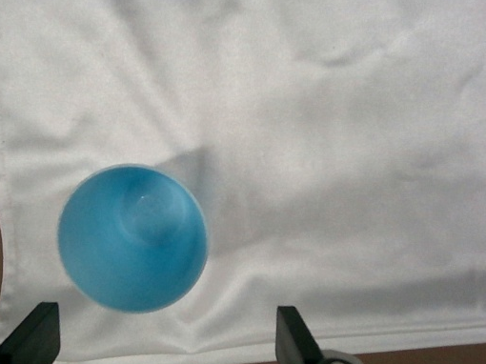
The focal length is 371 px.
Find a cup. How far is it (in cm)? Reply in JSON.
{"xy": [133, 237], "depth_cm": 26.3}
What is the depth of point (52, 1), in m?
0.251
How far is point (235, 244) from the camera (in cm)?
26.3
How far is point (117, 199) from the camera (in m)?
0.258
